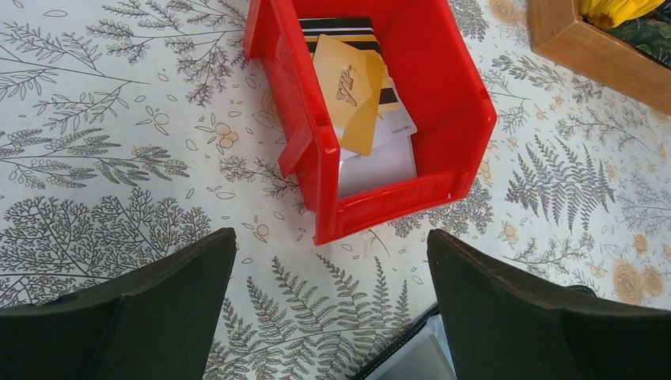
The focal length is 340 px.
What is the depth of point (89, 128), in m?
0.196
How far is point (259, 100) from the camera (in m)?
0.240
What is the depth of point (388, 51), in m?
0.268
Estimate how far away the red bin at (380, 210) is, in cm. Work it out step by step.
Real span ≈ 12.8 cm
Edges: (282, 123), (473, 61)
Span in the image = √((473 − 282)² + (123 − 61)²) = 201 px
Depth = focal length × real span ÷ span in the image = 340 × 12.8 ÷ 201 = 21.7 cm
